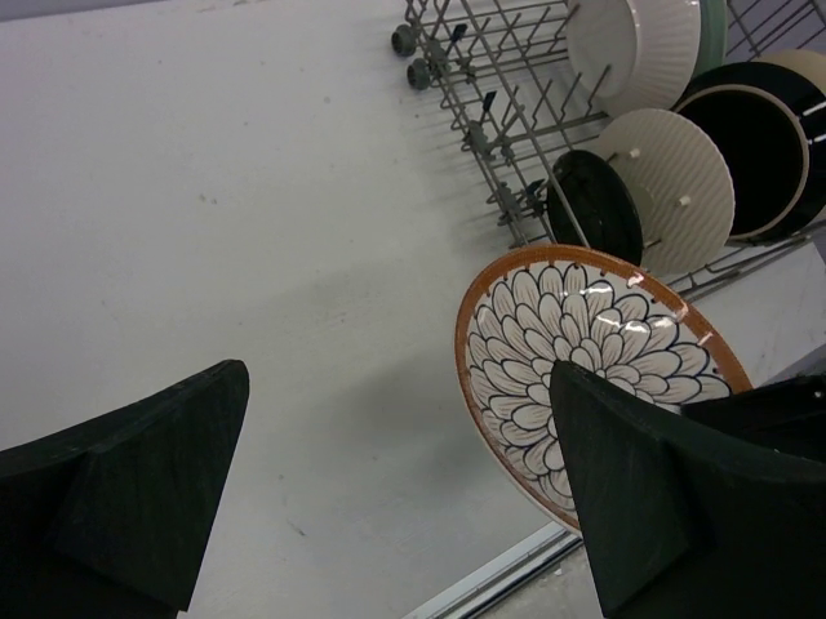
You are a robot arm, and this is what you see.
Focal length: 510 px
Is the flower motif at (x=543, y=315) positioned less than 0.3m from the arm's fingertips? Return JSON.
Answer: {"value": true}
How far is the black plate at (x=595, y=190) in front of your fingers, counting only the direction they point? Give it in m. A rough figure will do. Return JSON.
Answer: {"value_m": 0.32}
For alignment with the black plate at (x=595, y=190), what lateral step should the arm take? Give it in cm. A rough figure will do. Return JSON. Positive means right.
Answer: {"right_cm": 18}
